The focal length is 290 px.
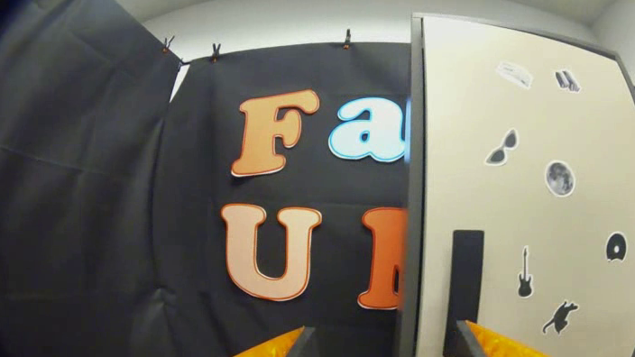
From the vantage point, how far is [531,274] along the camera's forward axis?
0.22 m

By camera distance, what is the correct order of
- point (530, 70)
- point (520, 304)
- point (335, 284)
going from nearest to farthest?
point (520, 304)
point (530, 70)
point (335, 284)

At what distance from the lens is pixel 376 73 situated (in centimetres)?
86.2

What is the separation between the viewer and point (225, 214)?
32.73 inches

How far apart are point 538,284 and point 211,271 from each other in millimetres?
865

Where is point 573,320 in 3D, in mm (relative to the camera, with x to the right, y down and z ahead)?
(276, 182, 187)

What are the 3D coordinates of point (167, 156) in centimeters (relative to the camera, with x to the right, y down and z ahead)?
(-52.7, -9.3, 90.4)

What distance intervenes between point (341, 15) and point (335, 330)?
1584 millimetres

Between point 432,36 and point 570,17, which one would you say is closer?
point 432,36

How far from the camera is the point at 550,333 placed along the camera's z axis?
0.19 m

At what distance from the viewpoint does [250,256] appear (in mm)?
784

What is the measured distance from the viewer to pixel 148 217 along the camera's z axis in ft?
2.72

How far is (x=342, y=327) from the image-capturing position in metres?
0.66

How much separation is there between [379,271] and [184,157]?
0.74m

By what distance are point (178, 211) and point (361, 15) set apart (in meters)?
1.34

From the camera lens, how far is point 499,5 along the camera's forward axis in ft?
4.32

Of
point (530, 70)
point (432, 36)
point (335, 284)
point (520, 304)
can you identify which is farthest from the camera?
point (335, 284)

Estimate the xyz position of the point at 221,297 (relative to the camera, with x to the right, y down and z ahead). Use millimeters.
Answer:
(-322, 410, 804)

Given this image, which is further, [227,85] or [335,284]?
[227,85]

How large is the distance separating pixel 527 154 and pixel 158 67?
3.766 ft

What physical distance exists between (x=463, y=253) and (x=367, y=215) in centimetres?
45.2

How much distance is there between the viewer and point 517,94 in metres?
0.27
